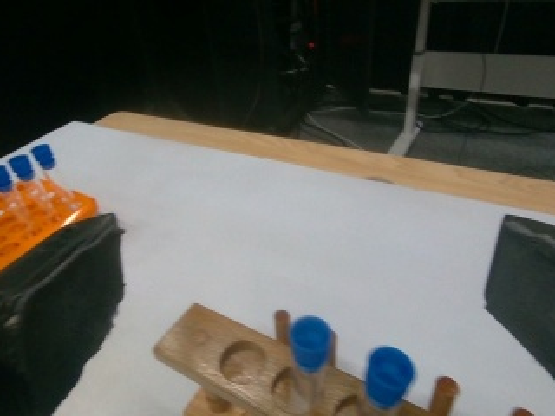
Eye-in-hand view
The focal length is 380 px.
1. i need the depth for the wooden stand at (x=245, y=359)
Give it in millimeters.
About 187 millimetres.
2. What depth would a depth sensor at the camera report for the point at (x=443, y=70) (millimeters)?
About 1567 millimetres.
3. I'd like the distance from the camera to the point at (x=469, y=45). Give it in millimeters.
About 1732 millimetres.
4. How much is the distance from the point at (x=474, y=184) to the point at (x=214, y=144) (millimeters)?
About 368 millimetres.
5. What's the distance between the wooden stand at (x=245, y=359) and the point at (x=124, y=212) (millimeters)?
About 306 millimetres.
6. which of the point at (x=214, y=144) and the point at (x=474, y=184) does the camera see from farther away
The point at (x=214, y=144).
7. i need the depth for the point at (x=124, y=212)
Give it in millimeters.
About 436 millimetres.
8. Tell me the distance from the viewpoint to the point at (x=134, y=361). Give it in millimeters.
About 280 millimetres.
